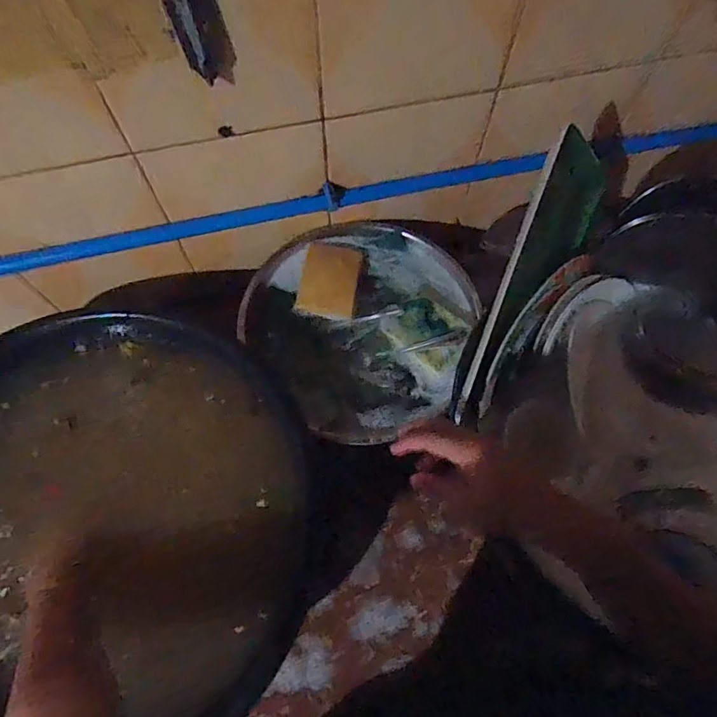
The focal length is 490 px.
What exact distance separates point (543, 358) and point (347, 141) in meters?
0.331

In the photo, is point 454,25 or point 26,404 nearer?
point 454,25

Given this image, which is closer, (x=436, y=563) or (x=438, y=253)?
(x=436, y=563)

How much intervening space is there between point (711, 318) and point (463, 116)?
1.272 ft

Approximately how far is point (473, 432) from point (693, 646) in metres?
0.251

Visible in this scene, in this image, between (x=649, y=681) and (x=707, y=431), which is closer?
(x=649, y=681)

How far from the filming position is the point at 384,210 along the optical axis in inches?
25.83

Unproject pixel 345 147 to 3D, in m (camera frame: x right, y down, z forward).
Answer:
(-0.015, -0.243, 0.561)

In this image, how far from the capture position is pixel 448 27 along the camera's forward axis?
493 millimetres

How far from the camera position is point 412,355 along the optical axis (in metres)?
0.620

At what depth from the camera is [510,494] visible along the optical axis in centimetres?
51.5

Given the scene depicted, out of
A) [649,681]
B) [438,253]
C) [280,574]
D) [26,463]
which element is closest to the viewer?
[649,681]

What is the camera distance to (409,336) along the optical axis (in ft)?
2.064

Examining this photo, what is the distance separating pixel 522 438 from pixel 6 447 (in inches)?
22.91

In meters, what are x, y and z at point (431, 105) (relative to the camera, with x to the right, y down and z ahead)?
(0.083, -0.287, 0.553)

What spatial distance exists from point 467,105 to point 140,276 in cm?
46.5

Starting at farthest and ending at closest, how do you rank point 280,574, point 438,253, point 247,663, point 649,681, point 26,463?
point 438,253
point 26,463
point 280,574
point 247,663
point 649,681

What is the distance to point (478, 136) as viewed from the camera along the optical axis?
1.978 feet

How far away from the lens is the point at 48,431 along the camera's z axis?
0.569 meters

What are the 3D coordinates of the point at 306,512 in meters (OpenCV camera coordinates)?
(-0.059, 0.175, 0.554)

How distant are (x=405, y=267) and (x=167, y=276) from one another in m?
0.326

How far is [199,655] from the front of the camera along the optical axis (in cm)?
44.7

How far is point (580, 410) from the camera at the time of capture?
53.3 cm
